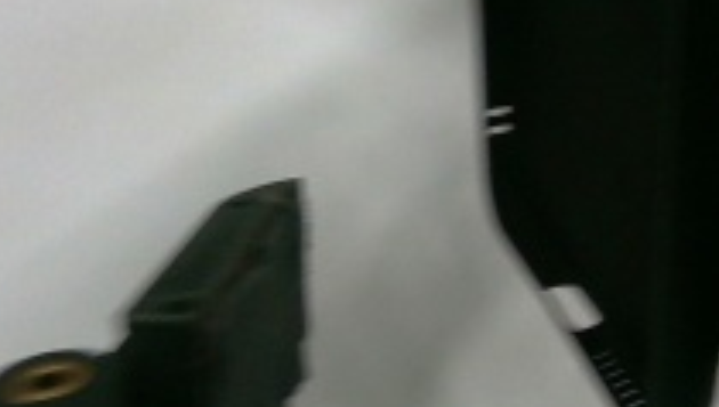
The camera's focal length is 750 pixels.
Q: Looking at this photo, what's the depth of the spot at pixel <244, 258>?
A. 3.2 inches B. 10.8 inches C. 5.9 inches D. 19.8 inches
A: A.
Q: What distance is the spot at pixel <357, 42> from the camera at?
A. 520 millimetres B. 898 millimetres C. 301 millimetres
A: C.
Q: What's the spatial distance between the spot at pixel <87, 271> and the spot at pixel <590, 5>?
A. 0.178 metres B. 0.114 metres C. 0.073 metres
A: A.
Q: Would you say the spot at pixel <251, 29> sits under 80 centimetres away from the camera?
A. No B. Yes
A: B.
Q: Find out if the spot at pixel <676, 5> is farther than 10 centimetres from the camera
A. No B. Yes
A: A.
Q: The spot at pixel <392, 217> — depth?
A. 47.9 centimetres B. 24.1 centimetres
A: B.
